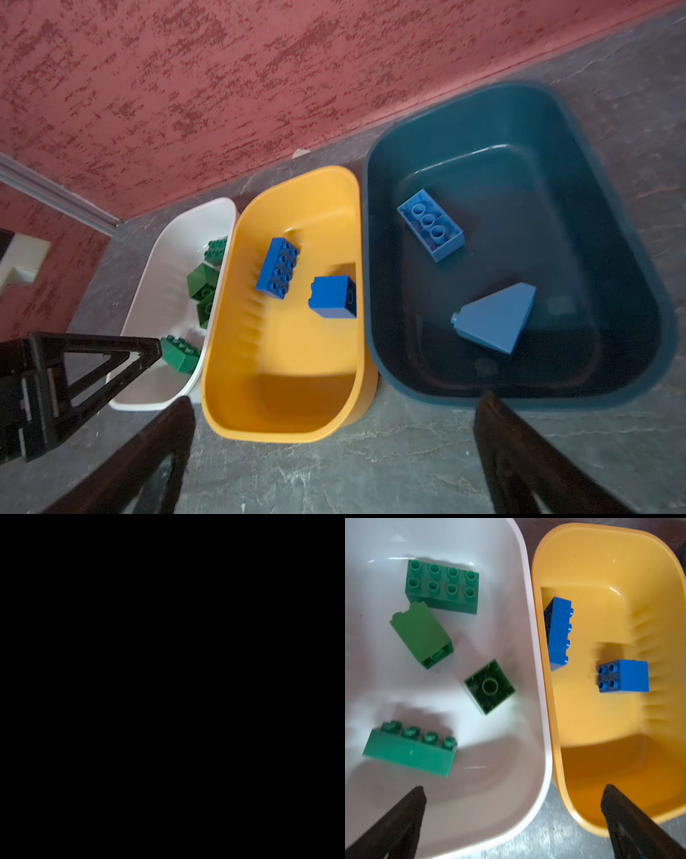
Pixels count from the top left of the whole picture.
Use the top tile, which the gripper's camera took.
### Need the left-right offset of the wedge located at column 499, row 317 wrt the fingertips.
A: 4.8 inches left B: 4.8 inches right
B

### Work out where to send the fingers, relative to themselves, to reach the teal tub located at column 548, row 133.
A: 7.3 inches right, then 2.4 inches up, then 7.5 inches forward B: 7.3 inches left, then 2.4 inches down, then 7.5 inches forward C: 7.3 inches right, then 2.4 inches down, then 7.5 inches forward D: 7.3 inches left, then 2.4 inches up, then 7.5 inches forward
A

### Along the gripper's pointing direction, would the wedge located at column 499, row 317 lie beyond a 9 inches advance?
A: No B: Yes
A

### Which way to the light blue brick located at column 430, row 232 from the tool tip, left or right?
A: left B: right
B

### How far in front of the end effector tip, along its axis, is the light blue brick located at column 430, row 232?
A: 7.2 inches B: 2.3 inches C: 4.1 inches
A

